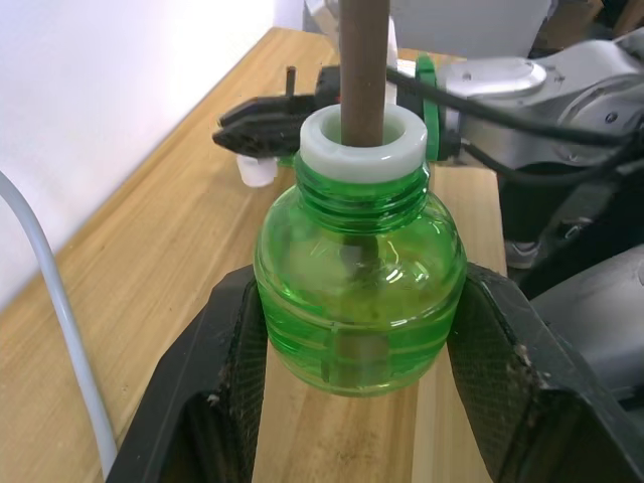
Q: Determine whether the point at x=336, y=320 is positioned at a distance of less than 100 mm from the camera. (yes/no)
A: Yes
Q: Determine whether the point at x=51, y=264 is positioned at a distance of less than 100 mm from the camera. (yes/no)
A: No
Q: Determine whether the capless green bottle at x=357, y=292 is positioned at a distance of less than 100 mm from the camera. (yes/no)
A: Yes
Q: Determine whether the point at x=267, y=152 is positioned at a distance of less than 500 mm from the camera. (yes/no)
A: Yes
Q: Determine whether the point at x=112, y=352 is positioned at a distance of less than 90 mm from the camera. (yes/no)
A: No
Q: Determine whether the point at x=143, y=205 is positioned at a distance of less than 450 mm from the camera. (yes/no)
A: Yes
